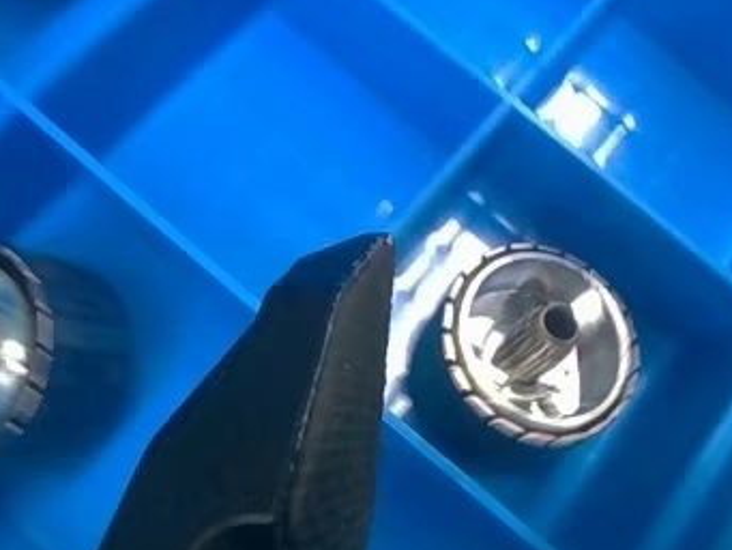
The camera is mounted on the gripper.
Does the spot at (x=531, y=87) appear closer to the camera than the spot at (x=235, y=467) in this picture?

No

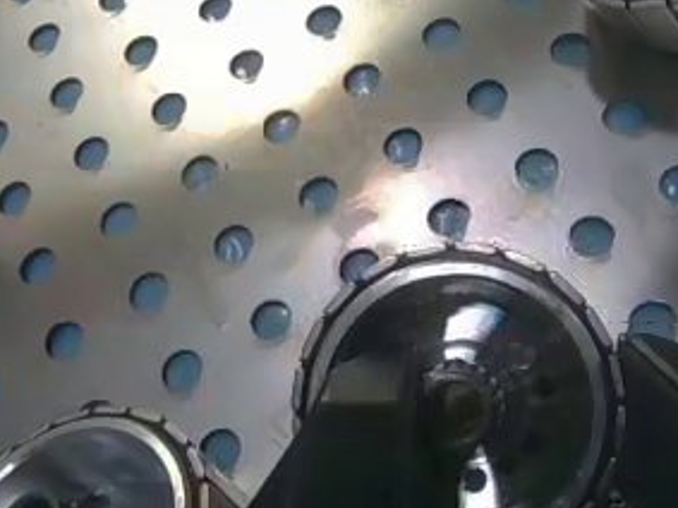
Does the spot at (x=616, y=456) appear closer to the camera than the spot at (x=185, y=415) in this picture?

Yes

